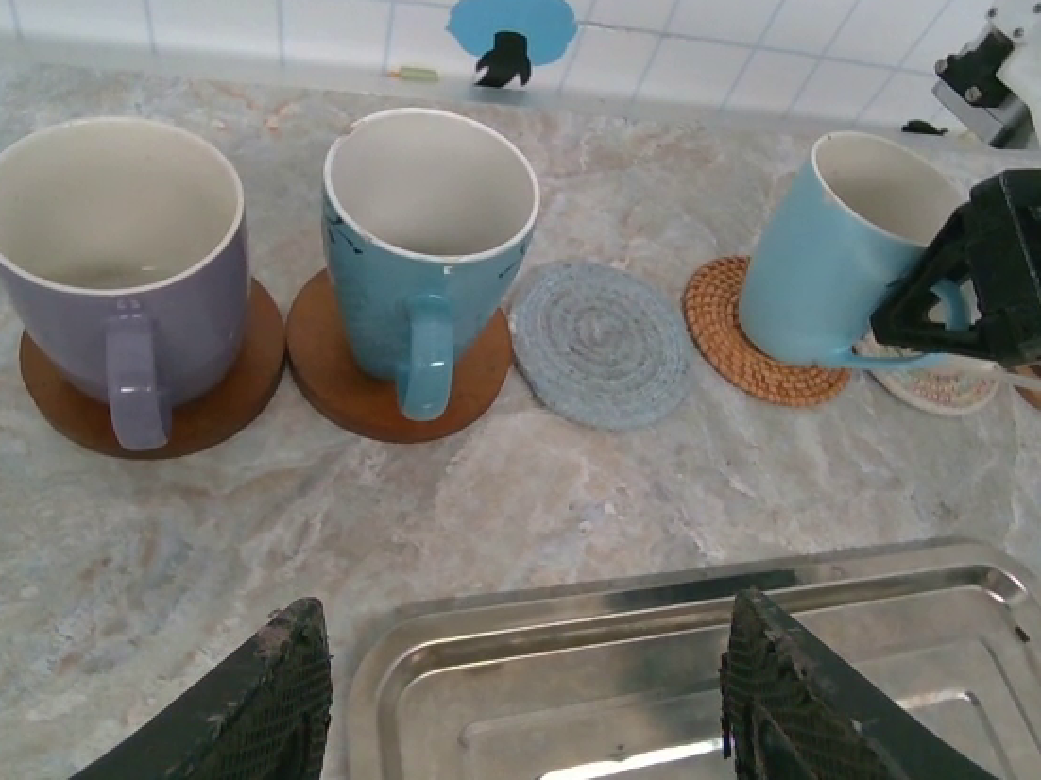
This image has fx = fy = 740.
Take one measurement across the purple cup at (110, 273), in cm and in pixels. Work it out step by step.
Actual size ≈ 9.4 cm
Opposite edges: (34, 339), (233, 170)
Size in pixels = √((233 − 34)² + (339 − 170)²) = 261 px
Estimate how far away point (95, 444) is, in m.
0.304
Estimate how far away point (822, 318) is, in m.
0.372
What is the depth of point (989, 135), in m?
0.285
